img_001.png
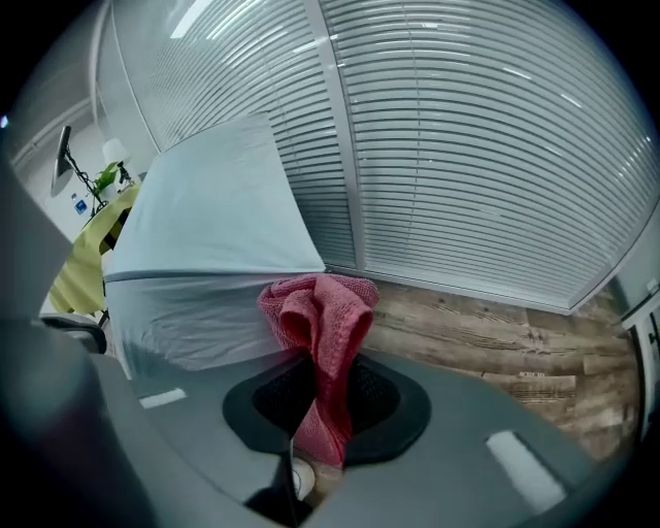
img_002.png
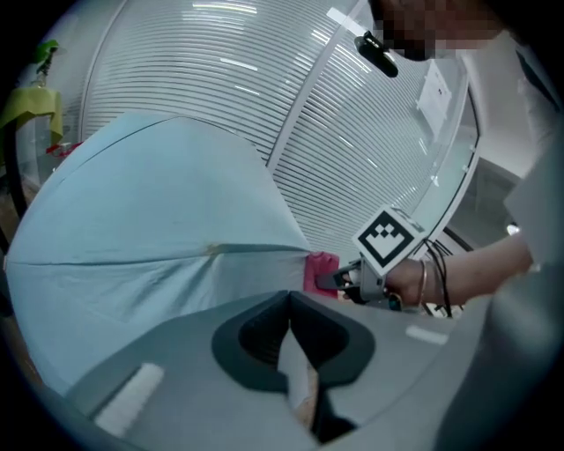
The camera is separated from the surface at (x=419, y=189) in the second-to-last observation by 378 millimetres.
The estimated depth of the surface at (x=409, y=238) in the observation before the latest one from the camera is 502 millimetres.
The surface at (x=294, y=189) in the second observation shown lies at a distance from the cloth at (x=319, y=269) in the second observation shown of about 455 millimetres.
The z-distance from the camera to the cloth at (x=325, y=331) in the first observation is 83 millimetres.
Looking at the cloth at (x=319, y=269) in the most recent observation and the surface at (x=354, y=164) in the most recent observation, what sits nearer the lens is the cloth at (x=319, y=269) in the most recent observation.
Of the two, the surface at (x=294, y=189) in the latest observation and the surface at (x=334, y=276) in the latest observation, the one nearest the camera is the surface at (x=334, y=276) in the latest observation.
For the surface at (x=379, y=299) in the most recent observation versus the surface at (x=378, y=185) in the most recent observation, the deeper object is the surface at (x=378, y=185) in the most recent observation.
